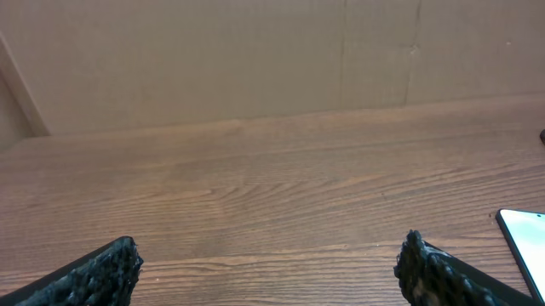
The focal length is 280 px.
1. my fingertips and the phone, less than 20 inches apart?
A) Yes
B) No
A
